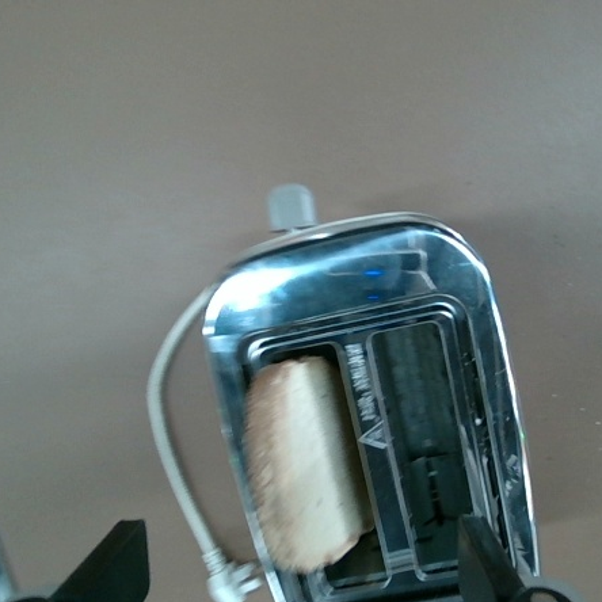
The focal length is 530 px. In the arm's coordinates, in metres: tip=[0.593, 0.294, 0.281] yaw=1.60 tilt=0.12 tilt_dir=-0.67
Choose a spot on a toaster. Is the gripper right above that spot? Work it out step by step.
Toaster: pixel (442, 290)
Spot straight below the gripper: (337, 409)
Error right in the picture: about 0.053 m
Error up in the picture: about 0.062 m
Picture right, in the arm's axes = (cos(yaw), sin(yaw)) = (cos(1.60), sin(1.60)) = (-0.029, 1.000)
Picture up, in the arm's axes = (-sin(yaw), cos(yaw)) = (-1.000, -0.029)
Move = error right * picture right + error up * picture up = 0.053 * (-0.029, 1.000) + 0.062 * (-1.000, -0.029) = (-0.064, 0.051) m
New position = tip + move = (0.593, 0.294) + (-0.064, 0.051) = (0.529, 0.345) m
Distance to move = sqrt((-0.064)^2 + 0.051^2) = 0.082 m
Lined up (within 0.02 m)? 0.082 >= 0.02, so no
